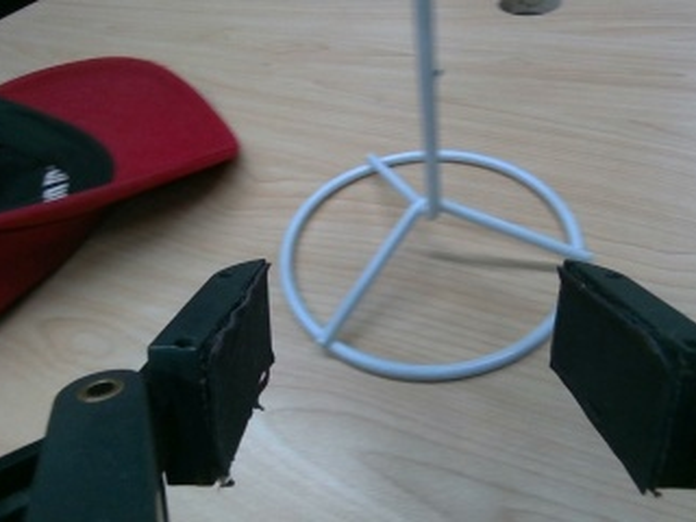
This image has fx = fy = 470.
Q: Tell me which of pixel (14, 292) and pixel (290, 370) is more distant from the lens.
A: pixel (14, 292)
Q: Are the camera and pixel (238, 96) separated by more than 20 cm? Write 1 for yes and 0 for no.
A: 1
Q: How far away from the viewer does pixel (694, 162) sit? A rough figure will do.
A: approximately 23 cm
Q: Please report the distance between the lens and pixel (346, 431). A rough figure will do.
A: approximately 17 cm
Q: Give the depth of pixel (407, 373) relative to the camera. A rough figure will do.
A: approximately 17 cm
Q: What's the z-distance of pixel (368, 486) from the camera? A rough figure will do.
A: approximately 15 cm
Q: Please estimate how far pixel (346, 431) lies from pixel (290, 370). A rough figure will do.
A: approximately 3 cm
